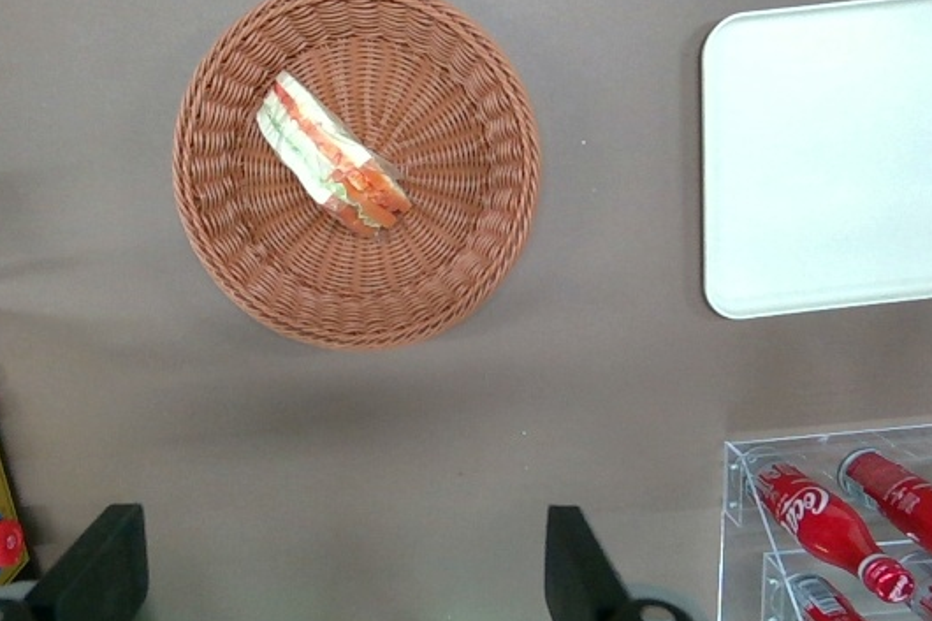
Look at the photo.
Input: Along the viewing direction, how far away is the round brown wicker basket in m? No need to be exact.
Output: 0.60 m.
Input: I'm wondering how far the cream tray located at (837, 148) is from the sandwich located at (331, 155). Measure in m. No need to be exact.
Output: 0.45 m.
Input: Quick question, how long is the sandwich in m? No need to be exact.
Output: 0.15 m.
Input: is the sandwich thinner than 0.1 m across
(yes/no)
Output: Yes.
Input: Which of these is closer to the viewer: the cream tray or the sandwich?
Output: The sandwich.
